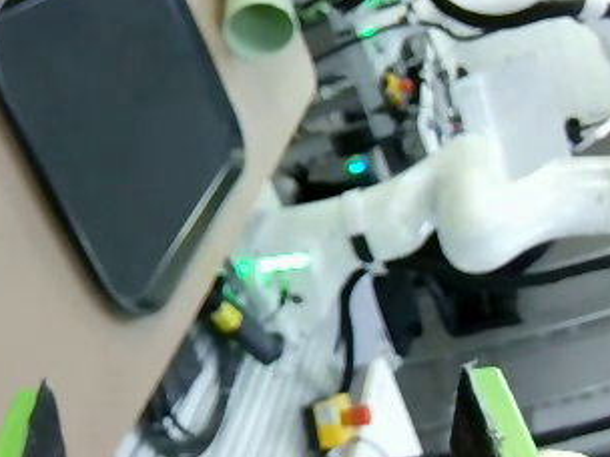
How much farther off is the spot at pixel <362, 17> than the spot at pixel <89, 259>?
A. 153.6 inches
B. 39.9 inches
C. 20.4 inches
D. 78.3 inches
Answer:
D.
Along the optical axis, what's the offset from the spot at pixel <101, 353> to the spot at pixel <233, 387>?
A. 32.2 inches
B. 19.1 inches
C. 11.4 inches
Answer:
B.
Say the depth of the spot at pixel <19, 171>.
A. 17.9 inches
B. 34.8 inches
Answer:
A.
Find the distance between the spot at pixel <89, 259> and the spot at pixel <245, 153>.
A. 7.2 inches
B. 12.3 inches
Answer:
B.
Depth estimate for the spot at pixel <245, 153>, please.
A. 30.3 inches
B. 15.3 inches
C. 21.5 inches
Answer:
A.
